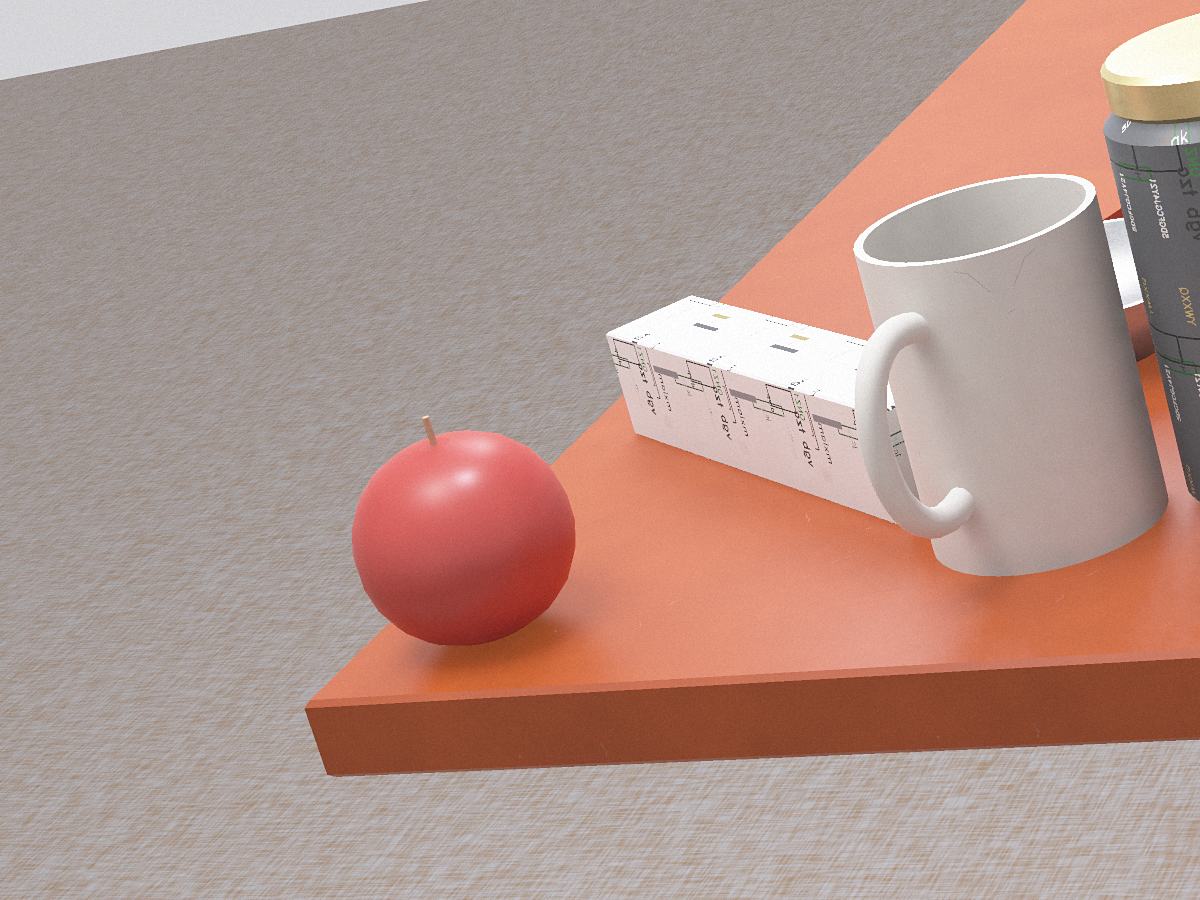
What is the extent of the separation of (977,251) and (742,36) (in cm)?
435.4

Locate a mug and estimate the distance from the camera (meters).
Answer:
(1005, 378), 0.973 meters

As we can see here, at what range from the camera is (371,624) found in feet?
10.71

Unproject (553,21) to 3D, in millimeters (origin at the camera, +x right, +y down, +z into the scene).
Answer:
(-88, -808, 5911)

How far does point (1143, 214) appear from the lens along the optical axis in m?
0.96

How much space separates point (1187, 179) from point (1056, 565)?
134 millimetres

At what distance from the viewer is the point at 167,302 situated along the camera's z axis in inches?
187.07

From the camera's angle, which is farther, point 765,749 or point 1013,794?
point 1013,794

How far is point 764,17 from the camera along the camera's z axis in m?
5.43

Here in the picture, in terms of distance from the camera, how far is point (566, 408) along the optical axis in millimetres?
3744

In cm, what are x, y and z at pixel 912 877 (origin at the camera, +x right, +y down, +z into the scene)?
(24.3, 33.2, 243.5)

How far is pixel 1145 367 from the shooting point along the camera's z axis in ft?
3.74

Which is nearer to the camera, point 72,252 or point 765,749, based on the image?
point 765,749

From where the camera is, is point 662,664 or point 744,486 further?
point 744,486

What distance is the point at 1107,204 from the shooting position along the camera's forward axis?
131.9 centimetres

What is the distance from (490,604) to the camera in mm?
1039

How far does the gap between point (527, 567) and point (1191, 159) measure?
0.848 ft

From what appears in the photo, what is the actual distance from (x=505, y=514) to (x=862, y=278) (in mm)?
143
